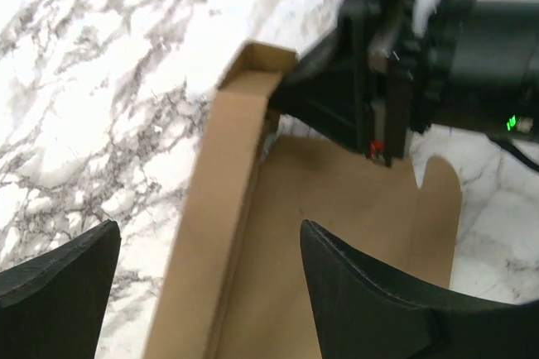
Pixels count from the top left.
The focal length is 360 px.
| jaw tips to the box at (x=233, y=327) forward along the gripper's pointing direction | 2.3 cm. |
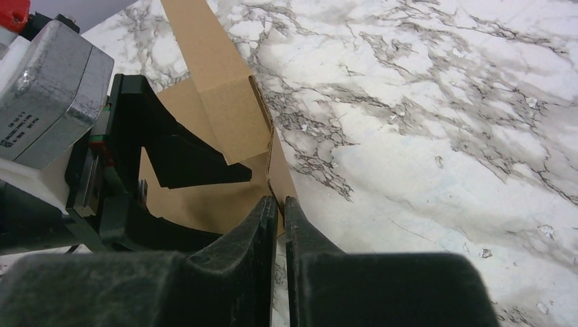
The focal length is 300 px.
| jaw tips to the box at (x=215, y=103) forward along the gripper's pointing direction | 3.6 cm. |
